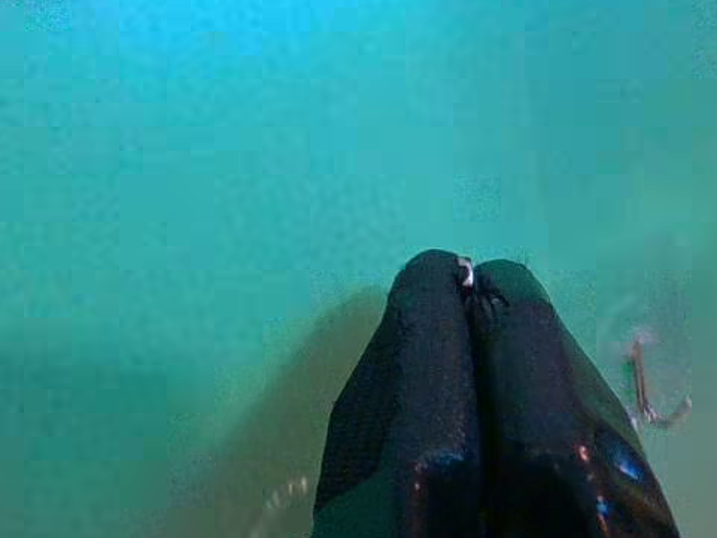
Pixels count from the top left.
sensor-to-hook located at (641, 380) distance - 17 centimeters
the surface at (115, 386) camera depth - 11 centimeters
depth order the surface at (698, 125) vs the surface at (70, 15) - farther - the surface at (698, 125)
additional distance the surface at (656, 192) beyond the surface at (400, 84) - 4 centimeters
